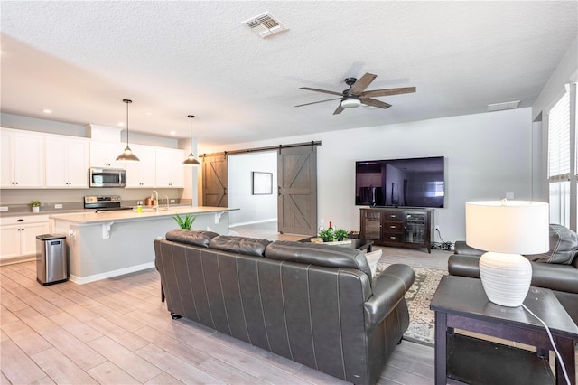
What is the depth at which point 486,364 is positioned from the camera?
5.60 feet

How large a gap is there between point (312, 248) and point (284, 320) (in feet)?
1.68

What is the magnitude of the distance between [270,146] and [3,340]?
20.8ft

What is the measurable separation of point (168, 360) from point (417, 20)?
3.29 metres

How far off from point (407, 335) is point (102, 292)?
3.47 m

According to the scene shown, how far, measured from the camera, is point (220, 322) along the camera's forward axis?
7.45 ft

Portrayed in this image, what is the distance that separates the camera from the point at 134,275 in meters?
4.19

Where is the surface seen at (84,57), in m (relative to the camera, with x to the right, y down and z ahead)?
(-2.09, -1.38, 2.90)

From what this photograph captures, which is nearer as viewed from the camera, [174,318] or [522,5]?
[522,5]

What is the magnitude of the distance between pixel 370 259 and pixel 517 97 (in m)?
4.11

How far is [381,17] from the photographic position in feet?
7.48

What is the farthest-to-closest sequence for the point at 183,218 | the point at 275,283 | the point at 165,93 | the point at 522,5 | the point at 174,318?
the point at 183,218 > the point at 165,93 > the point at 174,318 > the point at 522,5 > the point at 275,283

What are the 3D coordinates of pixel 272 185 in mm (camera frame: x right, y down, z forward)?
(-655, -266, 11109)

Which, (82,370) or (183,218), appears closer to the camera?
(82,370)

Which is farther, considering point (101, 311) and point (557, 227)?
point (101, 311)

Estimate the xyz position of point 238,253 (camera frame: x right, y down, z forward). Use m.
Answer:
(-0.36, 0.44, 2.06)

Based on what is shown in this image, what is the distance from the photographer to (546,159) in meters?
4.03

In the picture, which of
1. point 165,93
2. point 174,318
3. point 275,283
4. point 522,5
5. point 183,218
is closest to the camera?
point 275,283

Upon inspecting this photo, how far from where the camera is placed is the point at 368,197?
6.22m

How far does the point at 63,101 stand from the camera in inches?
171

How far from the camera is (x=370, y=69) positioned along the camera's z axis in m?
3.26

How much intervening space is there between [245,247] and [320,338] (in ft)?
2.56

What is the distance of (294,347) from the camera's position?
187 cm
